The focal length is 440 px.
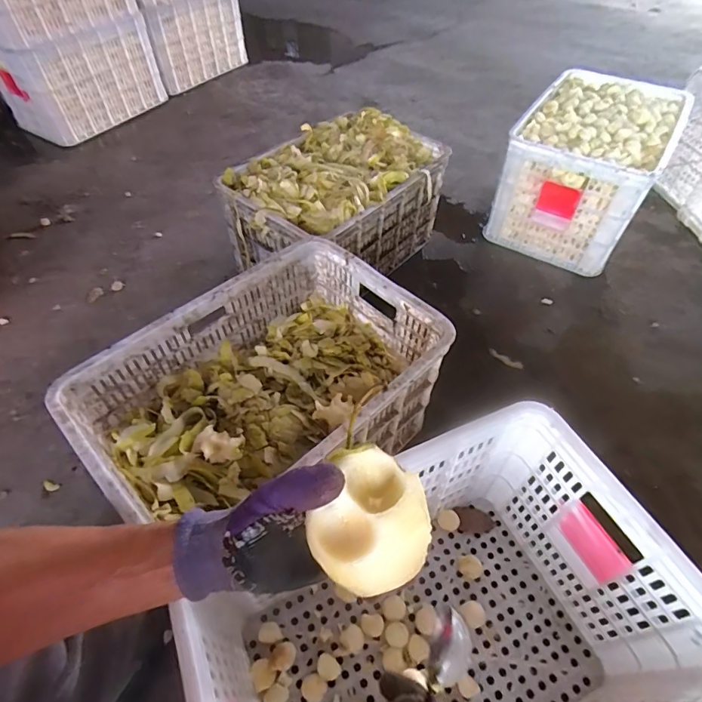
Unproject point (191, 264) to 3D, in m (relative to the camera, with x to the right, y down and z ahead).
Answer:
(-0.431, -0.233, 1.173)

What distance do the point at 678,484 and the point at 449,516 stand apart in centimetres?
48.2

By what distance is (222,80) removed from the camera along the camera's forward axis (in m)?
1.958

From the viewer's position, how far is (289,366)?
809 millimetres

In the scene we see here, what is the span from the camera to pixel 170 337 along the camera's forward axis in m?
0.718

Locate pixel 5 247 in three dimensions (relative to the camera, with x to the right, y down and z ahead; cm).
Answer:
(-100.8, -30.3, 127.0)

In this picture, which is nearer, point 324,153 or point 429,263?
point 324,153

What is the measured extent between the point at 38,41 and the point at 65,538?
1.778 meters

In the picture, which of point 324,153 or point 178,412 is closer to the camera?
point 178,412

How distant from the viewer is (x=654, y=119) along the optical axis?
1.128 m

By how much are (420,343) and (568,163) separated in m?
0.628

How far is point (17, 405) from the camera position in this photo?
0.934m

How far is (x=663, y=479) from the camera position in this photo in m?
0.872

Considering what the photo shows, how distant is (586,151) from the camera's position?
1.035 m

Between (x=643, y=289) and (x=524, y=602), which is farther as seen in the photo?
(x=643, y=289)

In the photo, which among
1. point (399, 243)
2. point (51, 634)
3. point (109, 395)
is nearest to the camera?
point (51, 634)

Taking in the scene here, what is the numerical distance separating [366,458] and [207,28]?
2.156 meters

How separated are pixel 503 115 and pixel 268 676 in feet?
6.734

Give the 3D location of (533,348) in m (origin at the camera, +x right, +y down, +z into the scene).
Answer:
(0.440, -0.006, 1.050)

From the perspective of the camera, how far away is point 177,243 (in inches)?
49.14

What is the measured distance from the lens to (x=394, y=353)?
843mm

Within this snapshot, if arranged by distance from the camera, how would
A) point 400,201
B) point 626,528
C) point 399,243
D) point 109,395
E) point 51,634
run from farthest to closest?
1. point 399,243
2. point 400,201
3. point 109,395
4. point 626,528
5. point 51,634

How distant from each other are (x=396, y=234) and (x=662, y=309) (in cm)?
71.3
